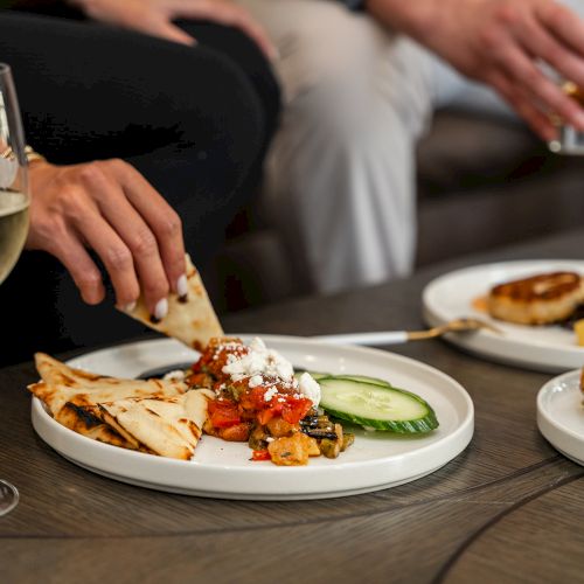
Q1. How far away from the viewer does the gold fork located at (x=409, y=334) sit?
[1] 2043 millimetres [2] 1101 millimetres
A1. [2] 1101 millimetres

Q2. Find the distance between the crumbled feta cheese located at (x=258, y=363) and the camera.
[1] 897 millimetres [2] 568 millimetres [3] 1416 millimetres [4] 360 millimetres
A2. [1] 897 millimetres

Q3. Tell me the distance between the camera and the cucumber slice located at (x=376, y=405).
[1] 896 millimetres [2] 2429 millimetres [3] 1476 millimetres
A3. [1] 896 millimetres

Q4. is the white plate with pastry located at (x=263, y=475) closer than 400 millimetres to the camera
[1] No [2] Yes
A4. [1] No

